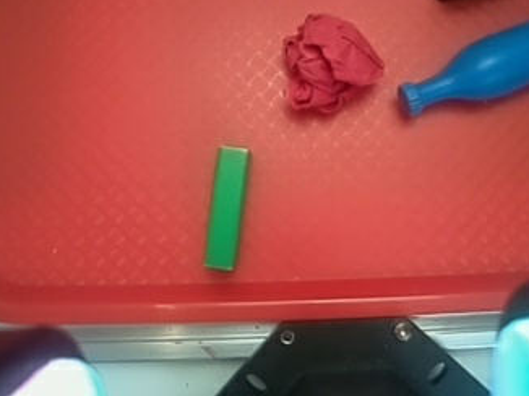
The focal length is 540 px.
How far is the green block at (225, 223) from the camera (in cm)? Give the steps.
Actual span ≈ 6.3 cm
Opposite edges: (219, 270), (235, 148)
Apparent span = √((235 − 219)² + (270 − 148)²) = 123 px
Distance from the camera = focal length × actual span ÷ apparent span = 540 × 6.3 ÷ 123 = 27.7 cm
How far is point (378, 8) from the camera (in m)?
0.303
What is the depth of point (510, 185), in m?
0.297
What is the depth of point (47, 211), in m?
0.286
